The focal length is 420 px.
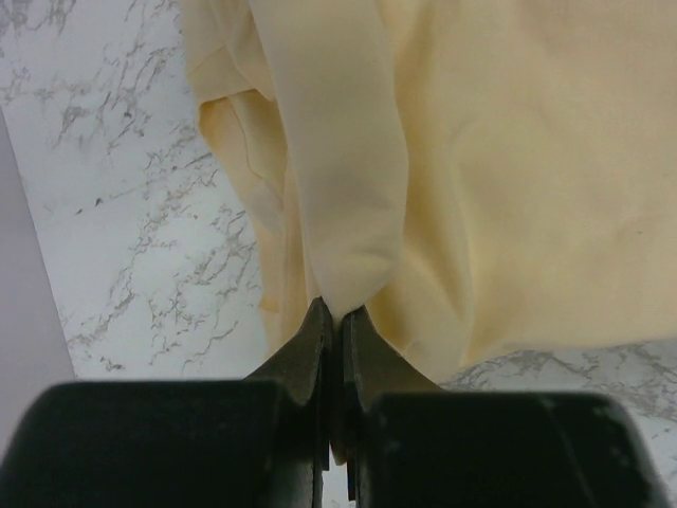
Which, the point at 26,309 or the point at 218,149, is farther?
the point at 26,309

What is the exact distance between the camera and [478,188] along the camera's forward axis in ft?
0.60

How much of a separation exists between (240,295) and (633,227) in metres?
0.22

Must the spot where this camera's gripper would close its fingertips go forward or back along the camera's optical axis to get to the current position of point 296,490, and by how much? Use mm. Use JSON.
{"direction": "back", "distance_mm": 95}

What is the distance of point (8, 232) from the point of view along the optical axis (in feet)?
1.11

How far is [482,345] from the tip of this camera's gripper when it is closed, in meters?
0.08

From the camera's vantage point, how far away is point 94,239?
0.33m

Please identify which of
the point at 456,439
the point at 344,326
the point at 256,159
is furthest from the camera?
the point at 256,159

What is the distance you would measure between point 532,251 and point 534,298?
0.02 meters

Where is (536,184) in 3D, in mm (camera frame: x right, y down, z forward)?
(83, -31, 179)

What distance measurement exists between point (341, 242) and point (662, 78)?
5.66 inches

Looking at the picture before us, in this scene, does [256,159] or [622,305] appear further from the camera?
[256,159]

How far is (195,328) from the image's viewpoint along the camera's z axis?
294 millimetres

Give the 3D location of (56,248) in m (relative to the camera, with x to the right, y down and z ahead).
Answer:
(-0.243, -0.006, 0.347)

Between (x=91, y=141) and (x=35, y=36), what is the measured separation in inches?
3.90

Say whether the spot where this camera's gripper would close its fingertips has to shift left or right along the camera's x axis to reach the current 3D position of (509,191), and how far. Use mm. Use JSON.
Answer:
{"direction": "right", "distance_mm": 74}

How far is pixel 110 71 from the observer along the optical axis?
11.59 inches

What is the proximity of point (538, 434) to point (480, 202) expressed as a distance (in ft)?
0.53

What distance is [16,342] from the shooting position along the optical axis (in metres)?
0.33

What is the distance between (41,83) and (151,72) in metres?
0.12

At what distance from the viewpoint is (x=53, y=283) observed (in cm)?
35.5

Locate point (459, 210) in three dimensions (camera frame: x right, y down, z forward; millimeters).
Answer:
(50, -20, 181)

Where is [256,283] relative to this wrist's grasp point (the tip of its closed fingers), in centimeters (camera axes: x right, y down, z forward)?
(-5.5, -0.1, 11.7)

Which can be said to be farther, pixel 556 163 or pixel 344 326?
pixel 556 163

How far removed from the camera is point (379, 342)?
0.10 metres

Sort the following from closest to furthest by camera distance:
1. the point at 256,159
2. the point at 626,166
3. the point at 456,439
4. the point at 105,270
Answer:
the point at 456,439, the point at 626,166, the point at 256,159, the point at 105,270

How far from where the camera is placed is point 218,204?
0.27 metres
